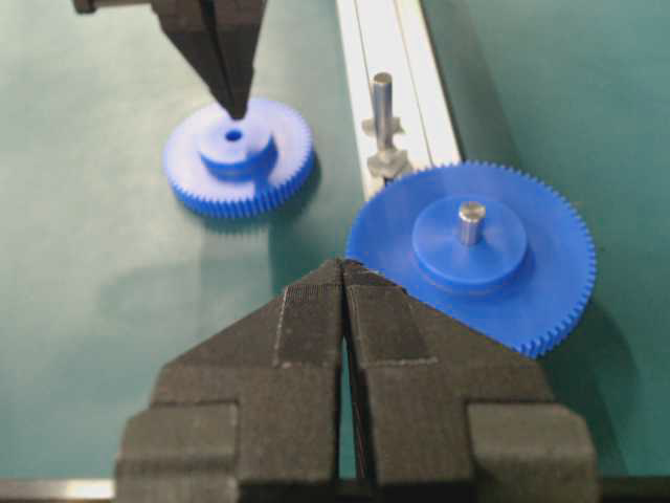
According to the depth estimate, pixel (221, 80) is 0.33m from the camera.
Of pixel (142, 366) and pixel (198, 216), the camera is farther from pixel (198, 216).
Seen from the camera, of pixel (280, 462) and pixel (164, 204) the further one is pixel (164, 204).
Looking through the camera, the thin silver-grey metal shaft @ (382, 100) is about 0.38m away.
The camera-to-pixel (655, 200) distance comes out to 0.40m.
